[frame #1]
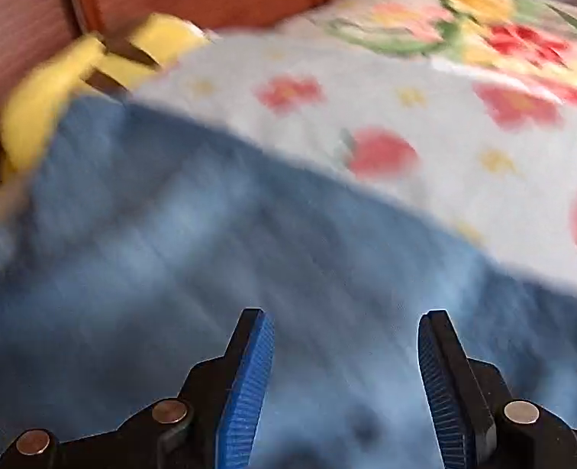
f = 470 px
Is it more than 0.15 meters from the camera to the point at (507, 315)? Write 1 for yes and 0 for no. 1
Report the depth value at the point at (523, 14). It's 1.094 meters away.
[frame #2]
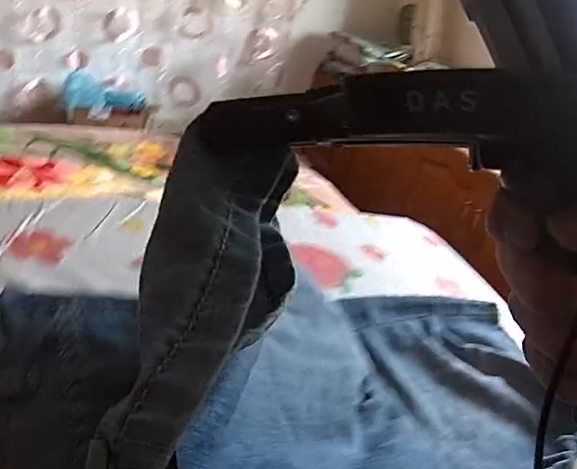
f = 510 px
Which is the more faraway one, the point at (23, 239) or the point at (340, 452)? The point at (23, 239) lies farther out.
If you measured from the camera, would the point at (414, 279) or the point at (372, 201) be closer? The closer one is the point at (414, 279).
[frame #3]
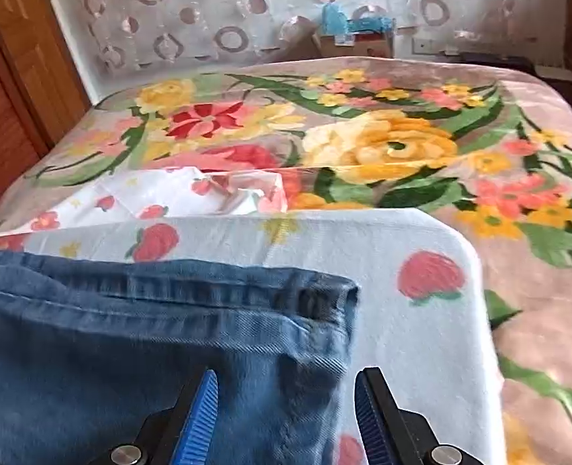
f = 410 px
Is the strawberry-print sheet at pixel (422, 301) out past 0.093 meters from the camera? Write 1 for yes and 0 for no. 1
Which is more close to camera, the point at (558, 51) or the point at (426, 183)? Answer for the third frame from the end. Should be the point at (426, 183).
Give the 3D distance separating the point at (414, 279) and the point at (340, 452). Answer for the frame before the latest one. About 0.321 meters apart.
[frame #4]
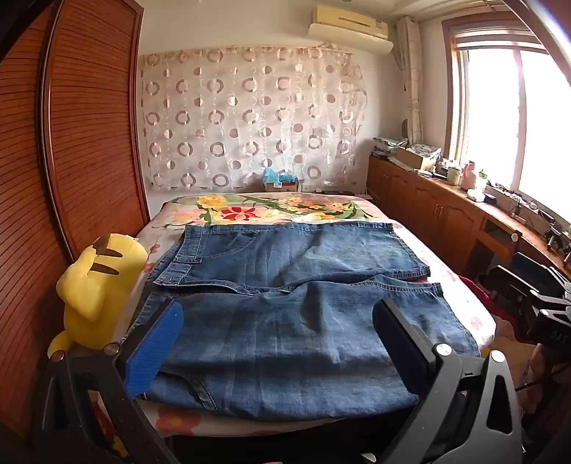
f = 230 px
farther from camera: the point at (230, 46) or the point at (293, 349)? The point at (230, 46) is the more distant one.
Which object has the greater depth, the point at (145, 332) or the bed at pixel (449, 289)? The bed at pixel (449, 289) sits farther back.
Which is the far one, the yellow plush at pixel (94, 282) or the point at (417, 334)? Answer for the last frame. The farther one is the yellow plush at pixel (94, 282).
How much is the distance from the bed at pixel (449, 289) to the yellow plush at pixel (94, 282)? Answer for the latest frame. I'd say 0.836 meters.
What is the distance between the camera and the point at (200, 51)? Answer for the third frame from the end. The camera is 2.125 meters from the point at (200, 51).
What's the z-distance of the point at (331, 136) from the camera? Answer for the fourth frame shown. Its depth is about 2.096 meters.
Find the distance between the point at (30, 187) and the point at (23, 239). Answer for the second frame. I get 0.777 meters.
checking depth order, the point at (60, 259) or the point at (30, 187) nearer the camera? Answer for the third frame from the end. Going with the point at (60, 259).
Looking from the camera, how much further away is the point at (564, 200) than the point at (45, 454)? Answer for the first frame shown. Depth difference is 0.167 meters.
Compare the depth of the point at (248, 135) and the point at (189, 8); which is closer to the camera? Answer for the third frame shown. The point at (248, 135), by the look of it.
